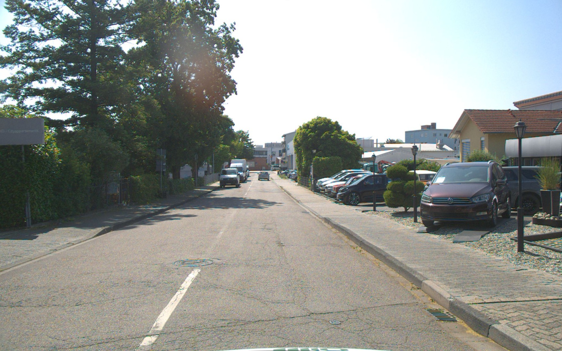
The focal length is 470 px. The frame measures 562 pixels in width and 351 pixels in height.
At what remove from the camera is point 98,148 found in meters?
18.9

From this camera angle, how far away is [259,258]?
857 cm

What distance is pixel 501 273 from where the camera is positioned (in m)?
6.99

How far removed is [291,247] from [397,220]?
623 centimetres

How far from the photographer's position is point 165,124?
30441mm

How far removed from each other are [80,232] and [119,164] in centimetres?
827

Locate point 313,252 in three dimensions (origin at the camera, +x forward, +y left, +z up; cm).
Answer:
(950, -56, -154)

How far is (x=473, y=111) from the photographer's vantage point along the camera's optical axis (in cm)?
4412

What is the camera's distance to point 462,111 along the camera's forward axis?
44387 mm

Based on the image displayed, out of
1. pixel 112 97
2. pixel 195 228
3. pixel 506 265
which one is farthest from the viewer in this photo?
pixel 112 97

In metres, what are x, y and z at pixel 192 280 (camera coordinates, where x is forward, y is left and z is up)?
(6.82, 1.34, -1.48)

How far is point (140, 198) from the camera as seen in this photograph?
25.5 meters

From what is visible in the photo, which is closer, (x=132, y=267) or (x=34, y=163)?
(x=132, y=267)

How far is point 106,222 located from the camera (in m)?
15.1

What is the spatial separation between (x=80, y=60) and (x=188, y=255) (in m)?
17.9

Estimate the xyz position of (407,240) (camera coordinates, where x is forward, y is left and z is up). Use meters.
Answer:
(10.69, -2.76, -1.46)

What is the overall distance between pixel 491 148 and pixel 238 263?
38500mm

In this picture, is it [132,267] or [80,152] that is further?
[80,152]

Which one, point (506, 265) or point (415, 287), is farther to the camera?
point (506, 265)

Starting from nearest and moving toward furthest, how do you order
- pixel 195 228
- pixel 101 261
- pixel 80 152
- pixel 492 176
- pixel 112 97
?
pixel 101 261 < pixel 492 176 < pixel 195 228 < pixel 80 152 < pixel 112 97

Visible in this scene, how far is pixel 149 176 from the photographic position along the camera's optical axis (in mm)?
27453

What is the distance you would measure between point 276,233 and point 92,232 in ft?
16.1

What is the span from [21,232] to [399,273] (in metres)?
9.93
